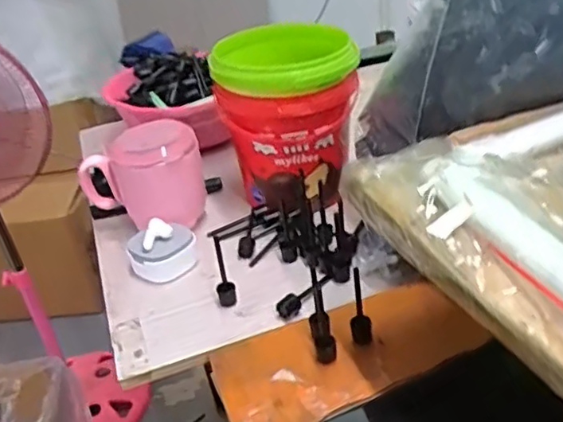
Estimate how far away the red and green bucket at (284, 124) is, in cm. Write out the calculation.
Opposite edges: (261, 25), (261, 204)
Actual size ≈ 17.4 cm
Size in the image = 204 - 25 = 179 px
Focal length ≈ 600 px
Distance from the camera = focal length · actual size / size in the image = 600 · 17.4 / 179 = 58.3 cm
